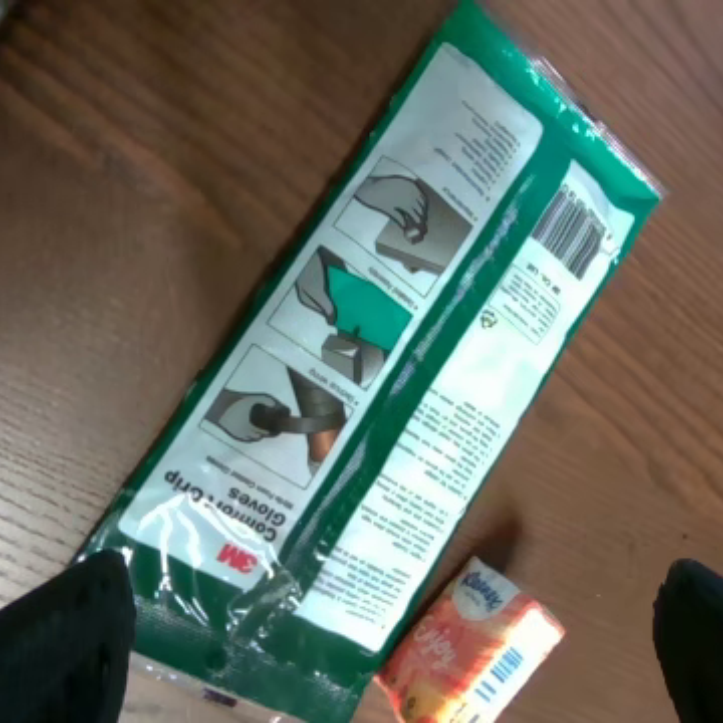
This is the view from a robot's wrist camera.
left or right from the jaws to the green pack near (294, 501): left
